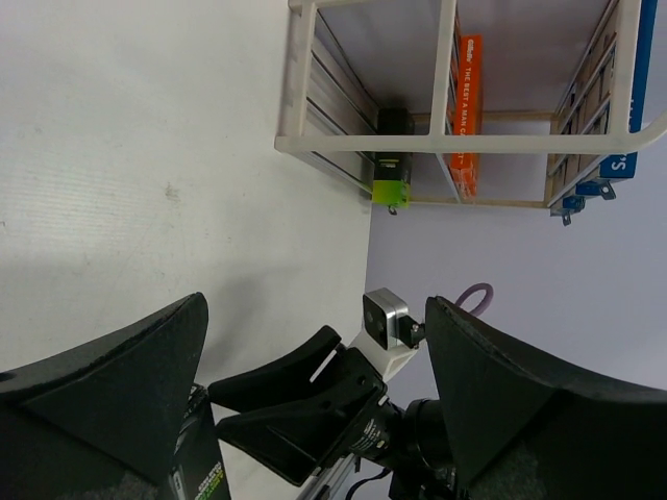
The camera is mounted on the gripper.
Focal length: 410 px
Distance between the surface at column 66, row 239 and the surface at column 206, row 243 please about 14.1 centimeters
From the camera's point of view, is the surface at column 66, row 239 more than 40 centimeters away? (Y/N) N
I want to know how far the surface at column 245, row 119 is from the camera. about 42.7 centimeters
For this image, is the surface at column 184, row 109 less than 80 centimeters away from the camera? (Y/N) Y
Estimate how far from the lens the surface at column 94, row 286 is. about 27.8 centimeters
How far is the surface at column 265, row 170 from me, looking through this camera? about 47.5 centimeters
